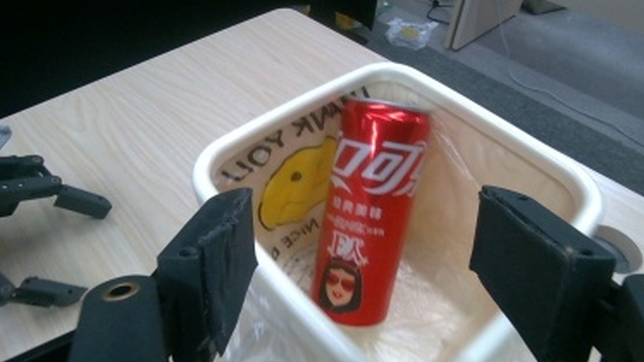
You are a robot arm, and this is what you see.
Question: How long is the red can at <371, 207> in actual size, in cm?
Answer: 14.2 centimeters.

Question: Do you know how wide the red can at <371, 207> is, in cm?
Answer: 5.0 centimeters.

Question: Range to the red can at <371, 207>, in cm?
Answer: 22.2 centimeters.

